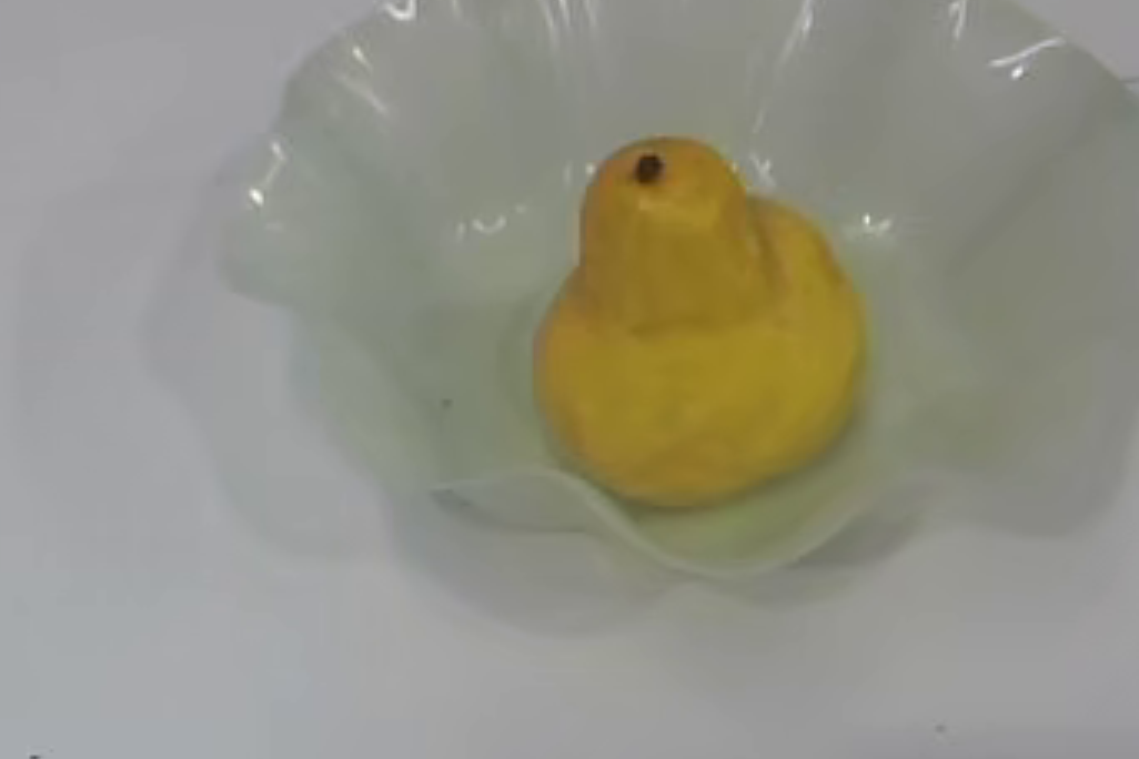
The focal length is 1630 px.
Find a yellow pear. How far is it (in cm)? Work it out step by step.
Position in the image: (701, 334)
Endpoints: (650, 507), (756, 198)
Span in pixels = √((756 − 650)² + (507 − 198)²) = 327 px
Actual span ≈ 7.1 cm
Depth = focal length × actual span ÷ span in pixels = 1630 × 7.1 ÷ 327 = 35.4 cm
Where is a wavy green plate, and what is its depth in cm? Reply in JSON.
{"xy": [1030, 164], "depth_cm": 40.7}
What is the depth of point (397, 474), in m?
0.35
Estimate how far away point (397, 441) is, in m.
0.36
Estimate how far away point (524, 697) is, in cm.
36.2
